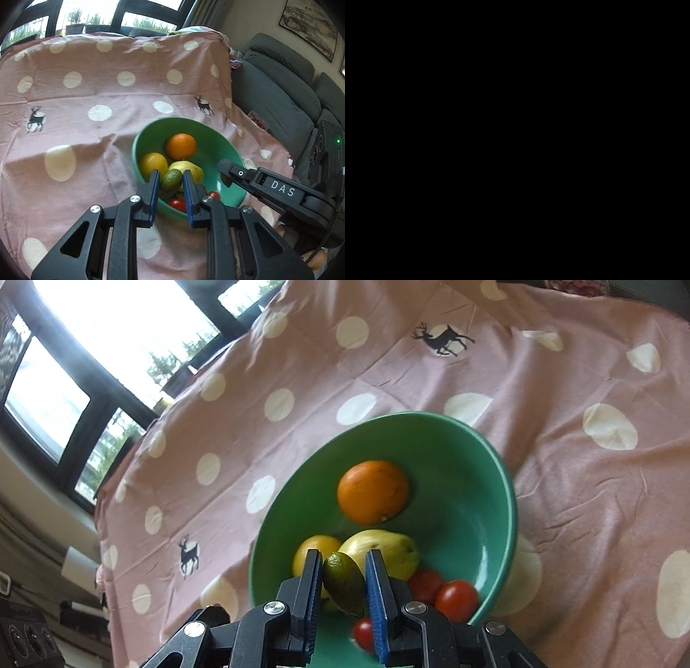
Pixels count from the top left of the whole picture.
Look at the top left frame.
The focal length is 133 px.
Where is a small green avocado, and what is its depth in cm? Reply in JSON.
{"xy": [171, 182], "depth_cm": 11.7}
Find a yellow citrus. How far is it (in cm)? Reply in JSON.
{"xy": [152, 164], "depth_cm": 20.6}
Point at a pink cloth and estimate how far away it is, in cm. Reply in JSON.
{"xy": [86, 129], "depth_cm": 25.9}
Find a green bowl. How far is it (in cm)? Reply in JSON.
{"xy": [228, 148], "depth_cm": 26.3}
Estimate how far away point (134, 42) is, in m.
0.443
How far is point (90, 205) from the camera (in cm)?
15.9
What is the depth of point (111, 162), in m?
0.203
